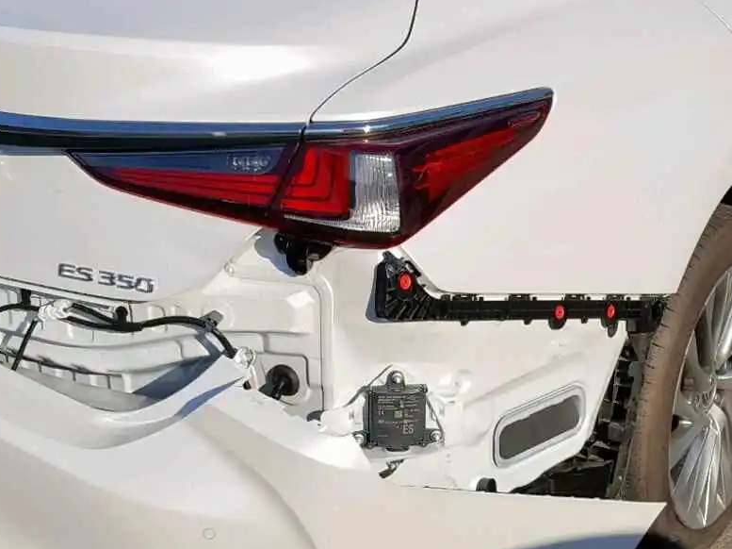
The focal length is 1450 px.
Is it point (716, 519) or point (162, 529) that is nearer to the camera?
point (162, 529)

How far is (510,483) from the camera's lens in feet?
8.21

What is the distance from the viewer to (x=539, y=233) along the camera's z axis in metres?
2.39

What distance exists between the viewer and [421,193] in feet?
7.32

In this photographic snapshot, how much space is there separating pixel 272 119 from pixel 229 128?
2.7 inches

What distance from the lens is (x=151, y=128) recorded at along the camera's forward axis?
2242mm

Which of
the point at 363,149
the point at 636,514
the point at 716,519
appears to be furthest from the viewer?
the point at 716,519

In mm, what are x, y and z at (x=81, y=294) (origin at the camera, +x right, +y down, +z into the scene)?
(-466, 33, 2380)

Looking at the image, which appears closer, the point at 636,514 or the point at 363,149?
the point at 363,149

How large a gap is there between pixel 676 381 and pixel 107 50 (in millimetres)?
1267

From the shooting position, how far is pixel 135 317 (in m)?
2.38

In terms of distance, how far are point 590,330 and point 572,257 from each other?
17 cm

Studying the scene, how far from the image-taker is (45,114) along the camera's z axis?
7.58 ft

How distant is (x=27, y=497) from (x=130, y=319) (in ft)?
1.07

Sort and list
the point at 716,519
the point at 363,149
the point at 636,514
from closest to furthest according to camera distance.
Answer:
the point at 363,149
the point at 636,514
the point at 716,519

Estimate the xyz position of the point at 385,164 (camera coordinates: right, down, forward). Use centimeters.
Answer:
(3, -17, 220)

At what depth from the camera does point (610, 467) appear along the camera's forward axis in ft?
9.09

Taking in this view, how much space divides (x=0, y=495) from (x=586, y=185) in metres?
1.10

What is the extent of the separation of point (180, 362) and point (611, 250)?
770 mm

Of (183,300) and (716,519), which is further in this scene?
(716,519)

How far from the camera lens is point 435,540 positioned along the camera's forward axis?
2.32 m

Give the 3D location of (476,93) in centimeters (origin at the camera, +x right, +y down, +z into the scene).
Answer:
(18, -29, 234)

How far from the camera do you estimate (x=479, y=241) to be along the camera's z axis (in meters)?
2.31
